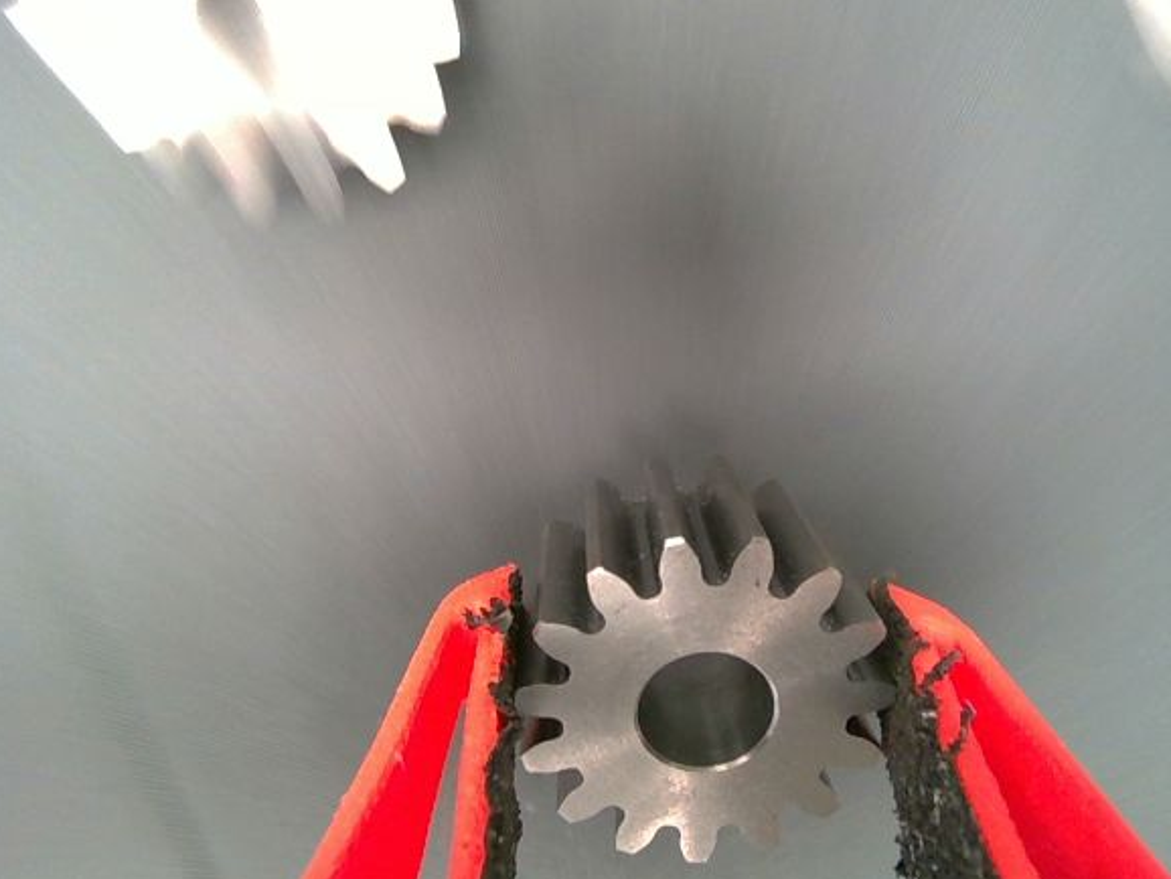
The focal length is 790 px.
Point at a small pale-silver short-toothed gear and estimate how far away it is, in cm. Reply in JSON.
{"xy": [706, 626], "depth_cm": 8.0}
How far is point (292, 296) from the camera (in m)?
0.133
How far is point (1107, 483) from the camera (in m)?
0.157
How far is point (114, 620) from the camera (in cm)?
14.9
